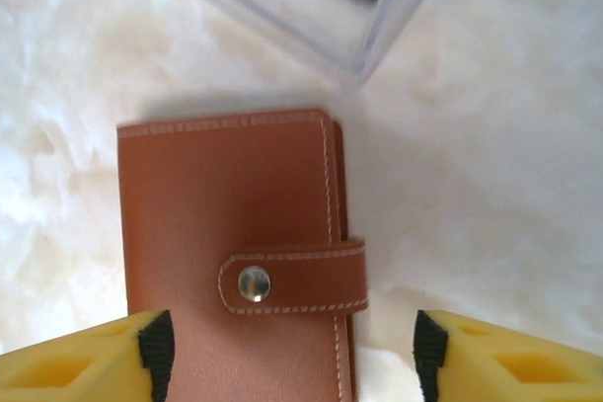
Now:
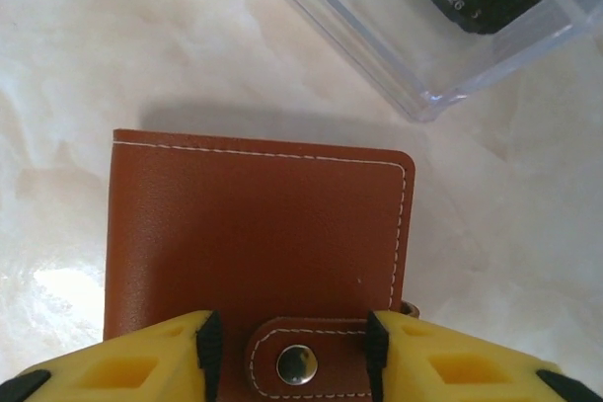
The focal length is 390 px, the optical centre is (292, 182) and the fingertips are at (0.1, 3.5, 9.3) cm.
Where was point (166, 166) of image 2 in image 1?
[152, 148]
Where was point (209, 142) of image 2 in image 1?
[176, 126]
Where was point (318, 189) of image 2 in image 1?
[257, 146]
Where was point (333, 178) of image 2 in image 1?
[267, 136]
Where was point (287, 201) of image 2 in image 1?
[235, 159]
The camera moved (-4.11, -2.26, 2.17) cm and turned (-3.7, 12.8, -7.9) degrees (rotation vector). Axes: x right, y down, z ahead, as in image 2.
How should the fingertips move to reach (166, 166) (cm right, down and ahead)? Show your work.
Same point in image 1: (152, 148)
Lens distortion: small
Without the rotation = (152, 148) rotated by (3.7, -12.8, 7.9) degrees = (50, 89)
Parallax in x = 50 − 166 = -116 px
Pixels from centre = 50 − 292 = -242 px
Depth = (focal length × move right − pixels from centre × move ahead) / parallax = (390 × (-4.11) − (-242) × 2.17) / (-116) = (-1602.9 − (-525.14)) / (-116) = -1077.76 / (-116) = 9.3 cm
Right of the camera = (x − centre x) × depth / focal length = (166 − 292) × 9.3 / 390 = -3.0 cm
Down from the camera = (y − centre y) × depth / focal length = (166 − 182) × 9.3 / 390 = -0.4 cm
From the fingertips = (right, down, depth) − fingertips = (-3.0, -0.4, 9.3) − (0.1, 3.5, 9.3) = (-3.1, -3.9, 0.0) cm
If I closed now, would that point be between the fingertips? no
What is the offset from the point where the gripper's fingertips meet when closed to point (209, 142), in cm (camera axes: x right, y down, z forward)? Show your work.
Same point in image 1: (176, 126)
Lens distortion: small
Without the rotation = (176, 126) rotated by (3.7, -12.8, 7.9) degrees = (83, 69)
Parallax in x = 83 − 209 = -126 px
Pixels from centre = 83 − 292 = -209 px
Depth = (focal length × move right − pixels from centre × move ahead) / parallax = (390 × (-4.11) − (-209) × 2.17) / (-126) = (-1602.9 − (-453.53)) / (-126) = -1149.37 / (-126) = 9.1 cm
Right of the camera = (x − centre x) × depth / focal length = (209 − 292) × 9.1 / 390 = -1.9 cm
Down from the camera = (y − centre y) × depth / focal length = (142 − 182) × 9.1 / 390 = -0.9 cm
From the fingertips = (right, down, depth) − fingertips = (-1.9, -0.9, 9.1) − (0.1, 3.5, 9.3) = (-2.0, -4.4, -0.2) cm
If I closed now, would that point be between the fingertips? no
